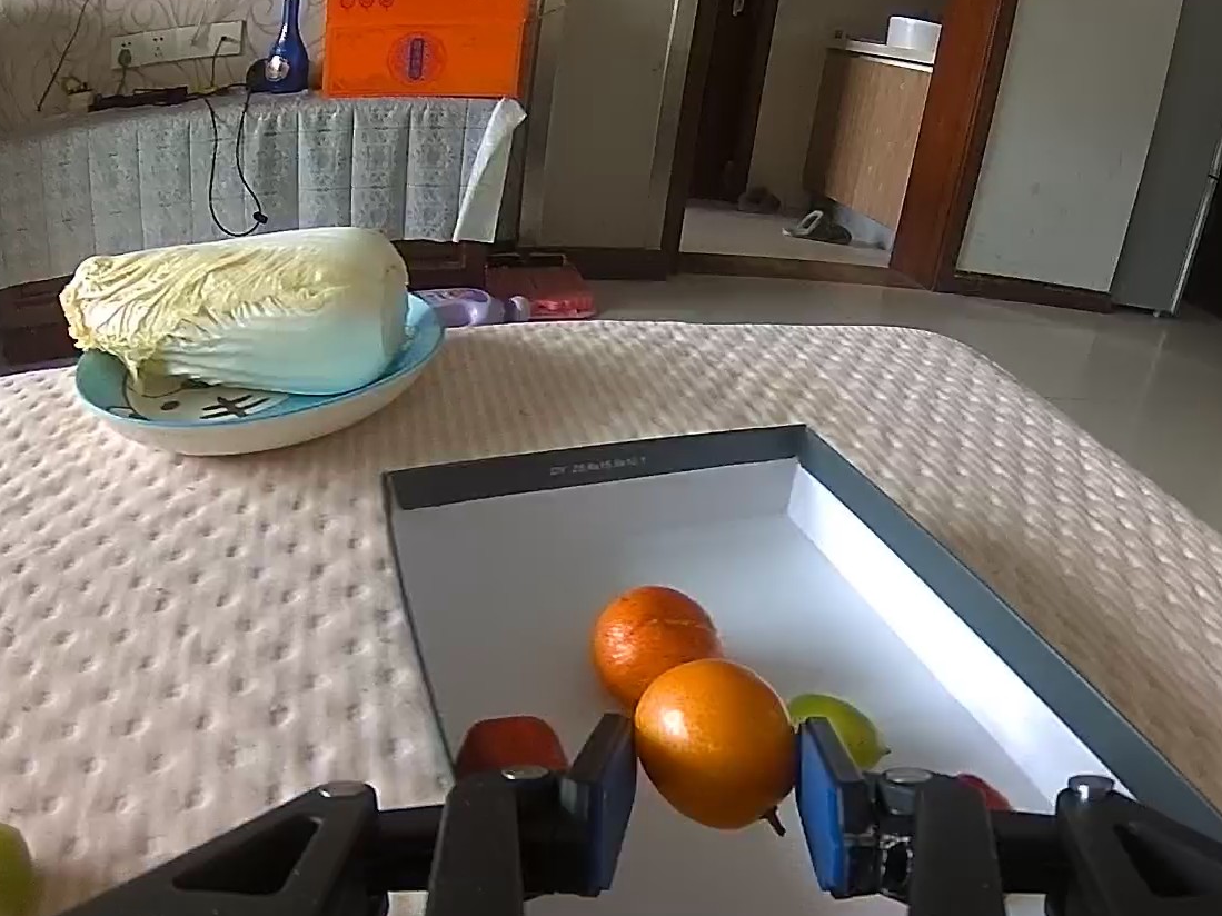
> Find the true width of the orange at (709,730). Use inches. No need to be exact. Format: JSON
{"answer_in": 1}
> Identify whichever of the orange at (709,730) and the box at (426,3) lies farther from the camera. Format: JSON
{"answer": "box"}
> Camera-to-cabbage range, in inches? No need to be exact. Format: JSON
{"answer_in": 13}
